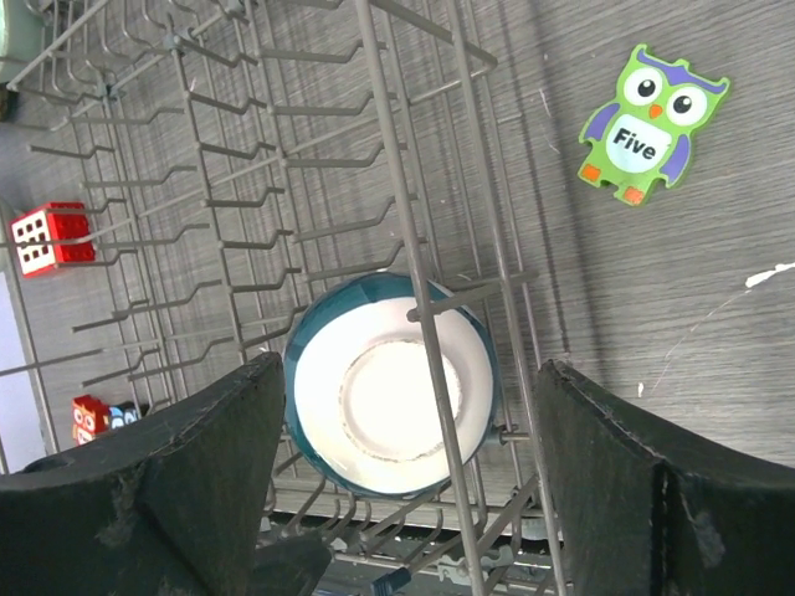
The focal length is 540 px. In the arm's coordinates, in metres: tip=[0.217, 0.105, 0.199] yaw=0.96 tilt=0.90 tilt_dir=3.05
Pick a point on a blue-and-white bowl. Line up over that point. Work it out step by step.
Blue-and-white bowl: at (362, 404)
Spot straight below the gripper: (588, 300)
Offset right in the image ~ -0.060 m
Offset up in the image ~ -0.035 m
Image right, in the arm's axes = (cos(yaw), sin(yaw)) = (cos(0.96), sin(0.96)) = (0.574, 0.819)
Image up, in the arm's axes = (-sin(yaw), cos(yaw)) = (-0.819, 0.574)
Move = offset right * image right + offset up * image up = -0.060 * (0.574, 0.819) + (-0.035) * (-0.819, 0.574) = (-0.006, -0.069) m
Goal = tip + move = (0.217, 0.105) + (-0.006, -0.069) = (0.211, 0.036) m
Length of the move = sqrt((-0.006)**2 + (-0.069)**2) = 0.069 m
Already lined up (within 0.02 m)? 0.069 >= 0.02, so no
